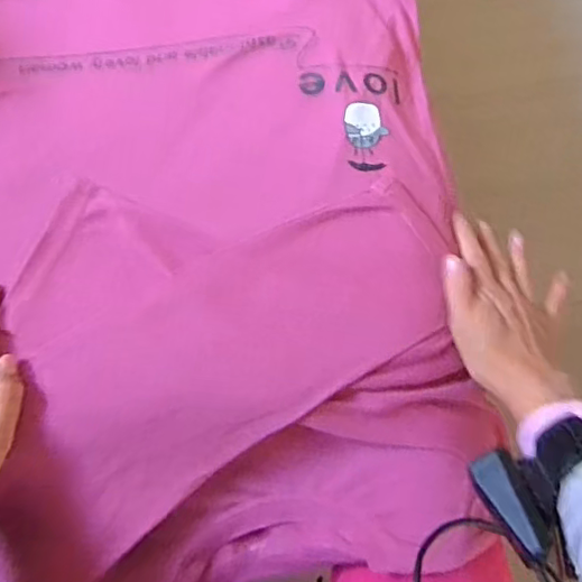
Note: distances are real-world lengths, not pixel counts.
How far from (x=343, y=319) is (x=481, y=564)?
207mm

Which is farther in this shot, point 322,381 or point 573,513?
point 322,381

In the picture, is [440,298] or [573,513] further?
[440,298]

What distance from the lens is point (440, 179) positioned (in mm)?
590

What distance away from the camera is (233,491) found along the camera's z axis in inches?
22.13

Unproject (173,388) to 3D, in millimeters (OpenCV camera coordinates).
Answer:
(-85, 69, 529)

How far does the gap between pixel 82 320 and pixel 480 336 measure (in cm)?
29.9

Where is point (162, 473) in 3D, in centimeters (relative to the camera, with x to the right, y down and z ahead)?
(-9.2, 12.9, 53.4)

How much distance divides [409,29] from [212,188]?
0.256m

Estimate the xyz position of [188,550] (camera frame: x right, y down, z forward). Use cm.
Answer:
(-7.4, 19.0, 55.8)

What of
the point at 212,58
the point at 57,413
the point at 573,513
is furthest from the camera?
the point at 212,58

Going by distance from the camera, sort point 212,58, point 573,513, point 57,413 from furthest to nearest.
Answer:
point 212,58
point 57,413
point 573,513

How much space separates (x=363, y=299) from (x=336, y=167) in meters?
0.115

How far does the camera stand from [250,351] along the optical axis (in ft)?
1.742

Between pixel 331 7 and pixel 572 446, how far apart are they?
420mm

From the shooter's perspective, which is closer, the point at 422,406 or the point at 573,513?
the point at 573,513

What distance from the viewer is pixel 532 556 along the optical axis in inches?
17.40

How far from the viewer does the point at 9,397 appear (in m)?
0.498

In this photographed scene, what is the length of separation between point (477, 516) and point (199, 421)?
0.218 metres

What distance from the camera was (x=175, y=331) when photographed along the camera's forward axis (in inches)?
20.84

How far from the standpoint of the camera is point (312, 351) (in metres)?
0.530

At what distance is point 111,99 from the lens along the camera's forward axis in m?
0.565

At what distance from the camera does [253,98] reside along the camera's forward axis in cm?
57.7
